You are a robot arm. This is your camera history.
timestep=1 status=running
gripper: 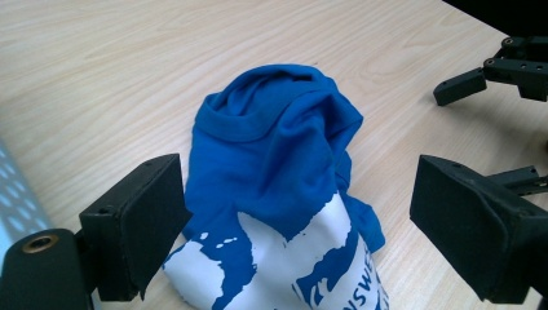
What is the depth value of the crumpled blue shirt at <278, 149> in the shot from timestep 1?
About 14.3 cm
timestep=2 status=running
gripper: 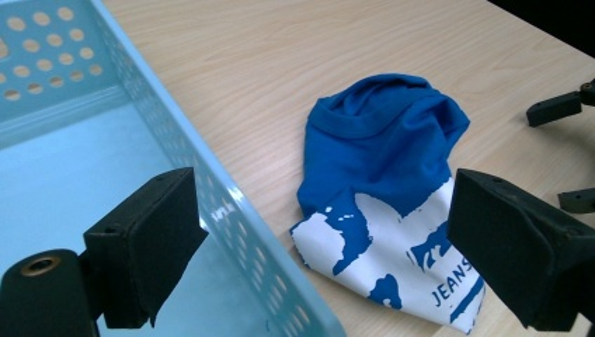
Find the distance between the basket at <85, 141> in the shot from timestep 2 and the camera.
About 24.0 cm
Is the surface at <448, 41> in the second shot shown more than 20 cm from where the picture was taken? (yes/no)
Yes
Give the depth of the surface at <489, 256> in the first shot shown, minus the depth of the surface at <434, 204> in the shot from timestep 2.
-10.0 cm
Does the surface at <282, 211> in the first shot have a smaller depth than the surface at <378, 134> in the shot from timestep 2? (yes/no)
Yes
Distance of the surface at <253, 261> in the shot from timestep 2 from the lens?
About 15.2 cm
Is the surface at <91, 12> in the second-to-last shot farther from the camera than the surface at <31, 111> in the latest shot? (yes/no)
Yes
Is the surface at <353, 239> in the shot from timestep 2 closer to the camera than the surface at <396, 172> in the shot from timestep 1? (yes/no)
Yes
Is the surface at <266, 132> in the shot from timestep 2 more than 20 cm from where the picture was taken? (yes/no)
Yes
